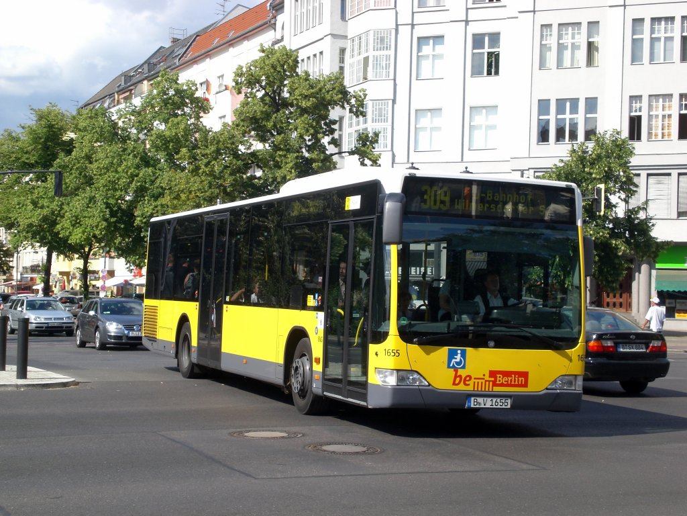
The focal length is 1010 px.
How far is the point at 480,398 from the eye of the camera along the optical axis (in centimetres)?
1130

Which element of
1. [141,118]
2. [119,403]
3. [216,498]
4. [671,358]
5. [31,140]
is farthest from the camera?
[31,140]

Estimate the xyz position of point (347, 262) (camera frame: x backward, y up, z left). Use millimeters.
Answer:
(-12133, -53, -44)

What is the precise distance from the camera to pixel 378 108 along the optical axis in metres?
47.0

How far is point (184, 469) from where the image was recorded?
889 centimetres

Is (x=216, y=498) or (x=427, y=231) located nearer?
(x=216, y=498)

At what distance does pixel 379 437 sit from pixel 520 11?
37.4 meters

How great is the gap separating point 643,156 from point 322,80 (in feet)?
54.5

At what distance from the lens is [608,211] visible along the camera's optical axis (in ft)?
124

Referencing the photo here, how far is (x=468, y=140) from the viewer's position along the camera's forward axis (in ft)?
152

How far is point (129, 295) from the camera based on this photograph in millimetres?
61875

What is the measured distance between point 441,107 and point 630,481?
1543 inches

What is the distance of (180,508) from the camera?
727 centimetres

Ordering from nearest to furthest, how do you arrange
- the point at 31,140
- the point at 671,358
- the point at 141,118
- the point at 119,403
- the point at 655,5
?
the point at 119,403, the point at 671,358, the point at 655,5, the point at 141,118, the point at 31,140

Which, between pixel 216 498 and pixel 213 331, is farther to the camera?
pixel 213 331

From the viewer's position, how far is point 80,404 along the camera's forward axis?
552 inches

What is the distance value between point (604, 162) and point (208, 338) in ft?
78.4

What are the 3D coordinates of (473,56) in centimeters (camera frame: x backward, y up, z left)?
(-4706, 940, -610)

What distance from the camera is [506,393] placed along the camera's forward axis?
11383 mm

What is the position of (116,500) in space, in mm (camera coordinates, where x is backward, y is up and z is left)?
(-7555, -1816, 1705)

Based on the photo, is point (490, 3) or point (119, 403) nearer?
point (119, 403)

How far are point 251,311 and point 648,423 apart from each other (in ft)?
19.6

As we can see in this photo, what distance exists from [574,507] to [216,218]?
10.9 meters
